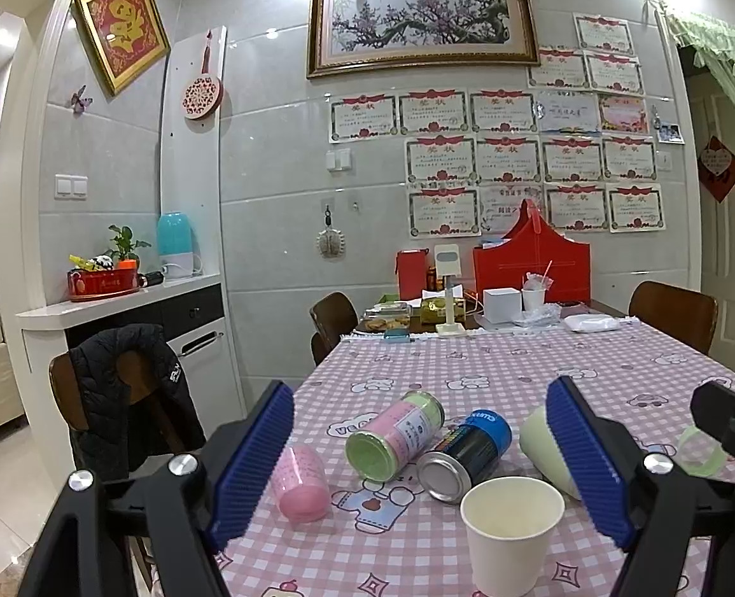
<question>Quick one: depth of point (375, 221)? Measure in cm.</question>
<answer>about 151 cm</answer>
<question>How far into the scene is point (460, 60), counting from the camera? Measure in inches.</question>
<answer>about 52 in</answer>
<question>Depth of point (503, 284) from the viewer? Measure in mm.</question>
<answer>about 1264 mm</answer>
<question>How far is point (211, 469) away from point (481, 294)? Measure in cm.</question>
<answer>about 131 cm</answer>
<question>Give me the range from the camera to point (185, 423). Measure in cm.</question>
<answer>about 103 cm</answer>
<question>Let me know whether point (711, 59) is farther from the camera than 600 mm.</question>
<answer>yes</answer>
